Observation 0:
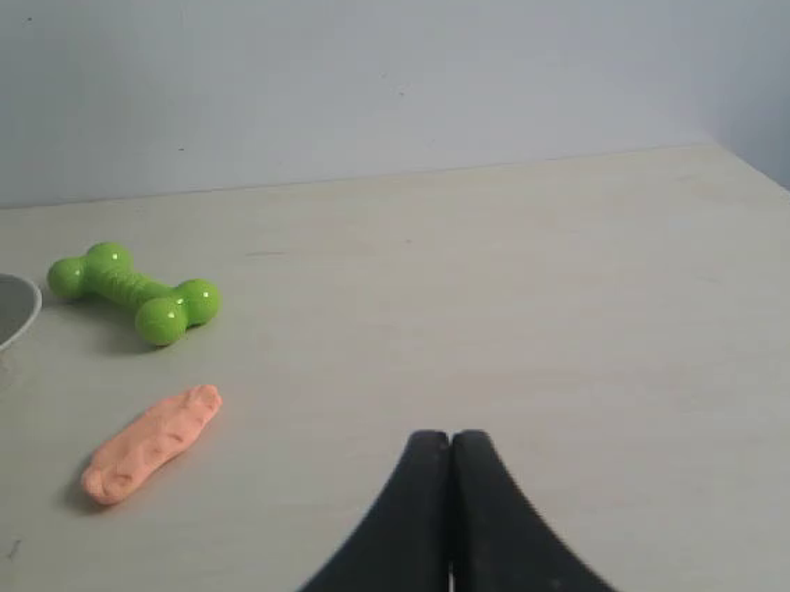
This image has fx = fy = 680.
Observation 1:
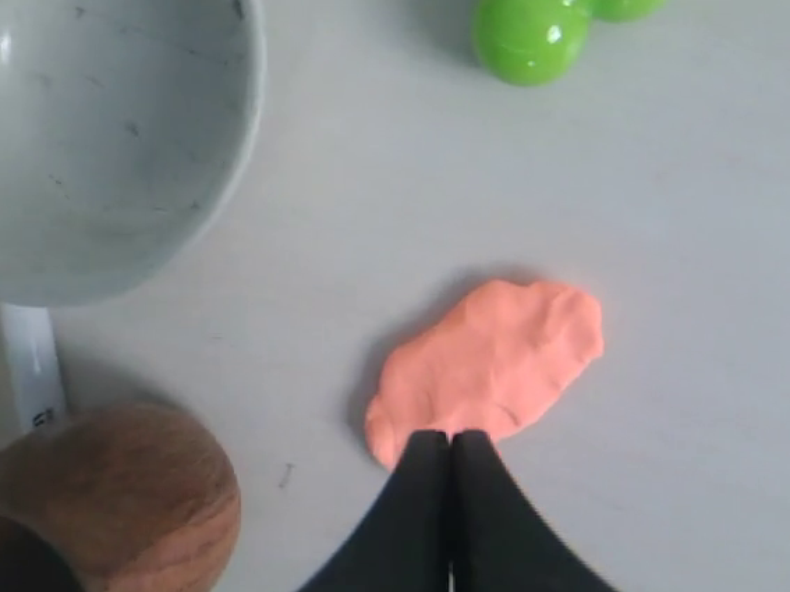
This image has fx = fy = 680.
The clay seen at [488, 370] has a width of 4.3 cm.
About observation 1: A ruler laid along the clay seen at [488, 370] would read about 8.6 cm.
